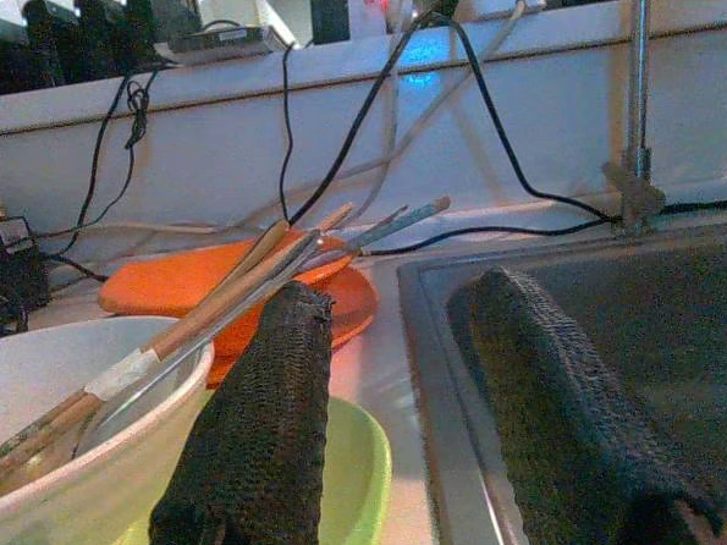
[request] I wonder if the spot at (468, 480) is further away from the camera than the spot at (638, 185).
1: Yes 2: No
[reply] 2
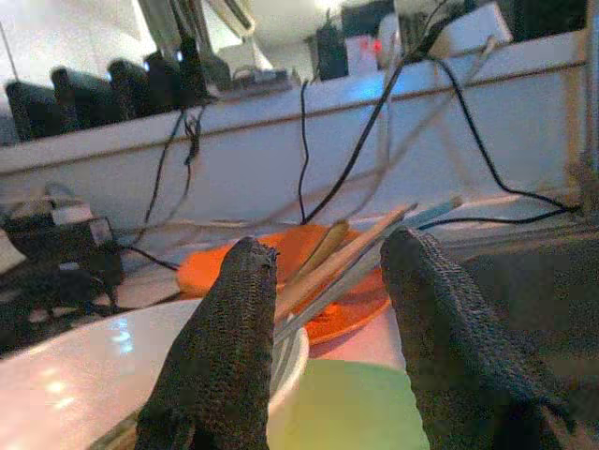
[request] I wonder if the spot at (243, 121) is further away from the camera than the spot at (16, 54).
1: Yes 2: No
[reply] 2
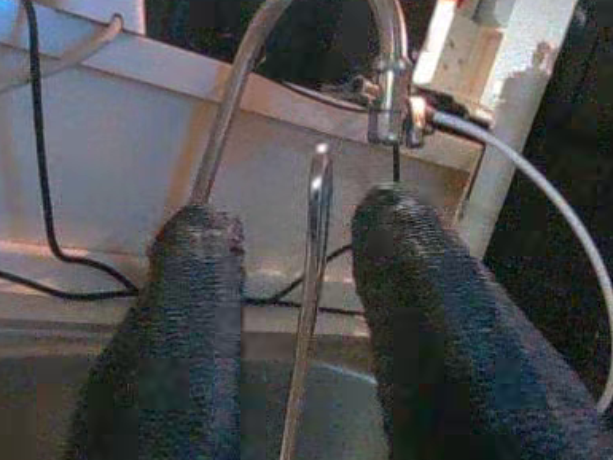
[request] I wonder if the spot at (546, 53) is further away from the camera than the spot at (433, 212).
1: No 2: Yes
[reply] 2
